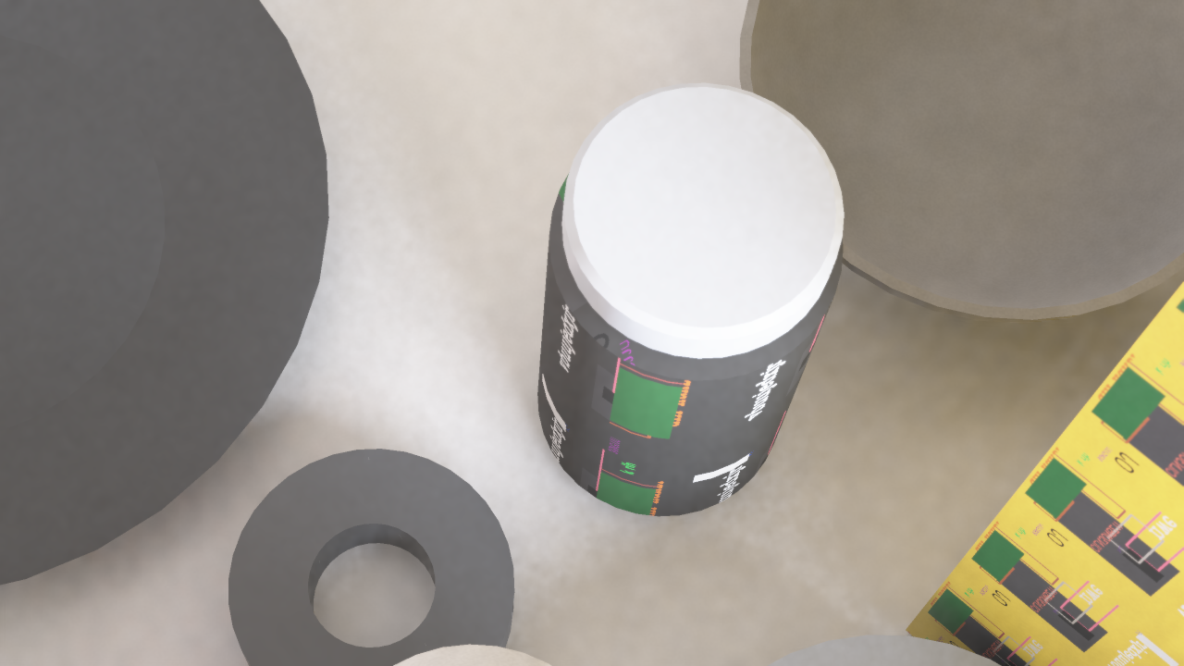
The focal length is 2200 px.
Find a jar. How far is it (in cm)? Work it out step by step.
Location: (684, 294)
Edge pixels: (545, 289), (828, 310)
Size in pixels = √((828 - 545)² + (310 - 289)²) = 284 px
Actual size ≈ 6.3 cm
Depth = focal length × actual size / size in pixels = 2200 × 6.3 / 284 = 48.8 cm
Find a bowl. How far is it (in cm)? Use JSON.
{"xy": [991, 142], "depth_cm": 62.2}
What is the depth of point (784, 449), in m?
0.591
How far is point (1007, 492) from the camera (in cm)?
59.0
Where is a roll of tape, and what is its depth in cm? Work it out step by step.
Location: (352, 517)
Edge pixels: (232, 557), (511, 557)
Size in pixels = 511 - 232 = 279 px
Actual size ≈ 7.0 cm
Depth = focal length × actual size / size in pixels = 2200 × 7.0 / 279 = 55.2 cm
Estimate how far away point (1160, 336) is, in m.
0.365
